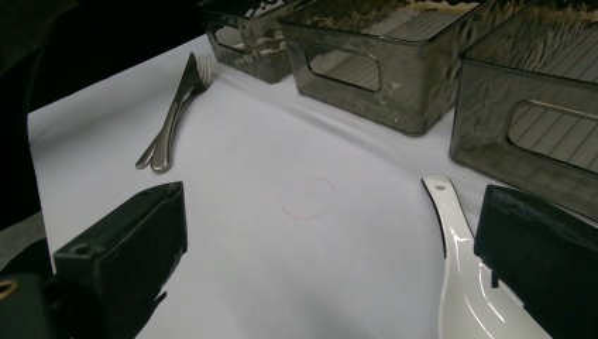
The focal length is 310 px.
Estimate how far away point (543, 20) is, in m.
0.229
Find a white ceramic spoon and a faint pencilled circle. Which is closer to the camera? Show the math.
White ceramic spoon: at (483, 312), depth ≈ 14.3 cm
Faint pencilled circle: at (308, 198), depth ≈ 22.2 cm
Depths: 14.3 < 22.2
Answer: white ceramic spoon
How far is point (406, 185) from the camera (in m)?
0.209
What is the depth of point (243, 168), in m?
0.262
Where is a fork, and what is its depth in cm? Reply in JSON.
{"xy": [153, 157], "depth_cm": 30.1}
